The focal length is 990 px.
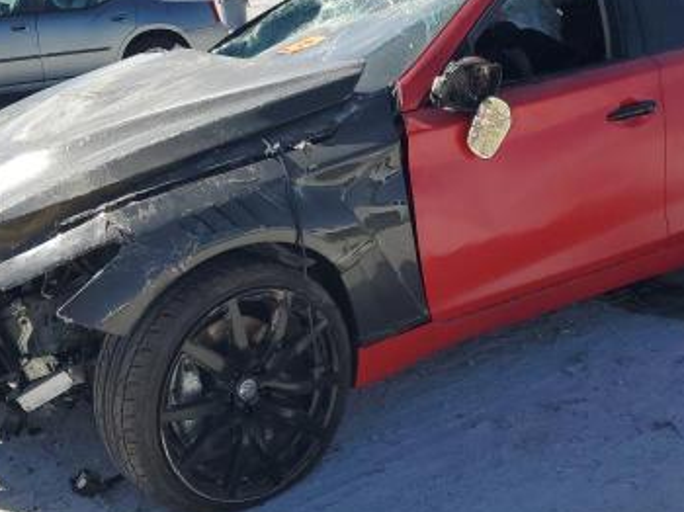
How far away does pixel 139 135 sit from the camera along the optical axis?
129 inches

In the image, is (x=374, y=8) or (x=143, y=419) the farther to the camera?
(x=374, y=8)

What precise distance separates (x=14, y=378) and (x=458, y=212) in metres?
1.49

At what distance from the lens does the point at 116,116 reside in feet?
11.7

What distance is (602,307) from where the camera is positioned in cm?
443

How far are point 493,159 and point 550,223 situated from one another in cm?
37

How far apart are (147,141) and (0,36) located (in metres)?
7.51

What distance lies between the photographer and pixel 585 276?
3761 mm

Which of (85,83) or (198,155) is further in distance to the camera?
(85,83)

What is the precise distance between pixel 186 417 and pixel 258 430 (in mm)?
260

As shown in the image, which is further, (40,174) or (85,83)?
(85,83)

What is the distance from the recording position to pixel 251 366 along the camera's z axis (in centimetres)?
307

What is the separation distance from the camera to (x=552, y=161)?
351cm

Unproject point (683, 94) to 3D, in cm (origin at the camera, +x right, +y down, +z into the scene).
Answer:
(137, -65, 386)

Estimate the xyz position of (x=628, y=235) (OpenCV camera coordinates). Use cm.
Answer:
(113, -8, 382)

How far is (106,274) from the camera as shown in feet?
9.18

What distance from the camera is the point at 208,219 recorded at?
2927 millimetres

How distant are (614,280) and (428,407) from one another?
92 centimetres

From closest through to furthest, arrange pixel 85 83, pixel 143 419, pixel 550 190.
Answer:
pixel 143 419
pixel 550 190
pixel 85 83

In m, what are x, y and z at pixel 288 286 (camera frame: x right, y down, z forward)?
(-0.16, 0.09, 3.06)

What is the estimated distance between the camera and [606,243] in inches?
148

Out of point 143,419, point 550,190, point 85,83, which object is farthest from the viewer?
point 85,83

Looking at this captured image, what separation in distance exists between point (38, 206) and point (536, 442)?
180 centimetres
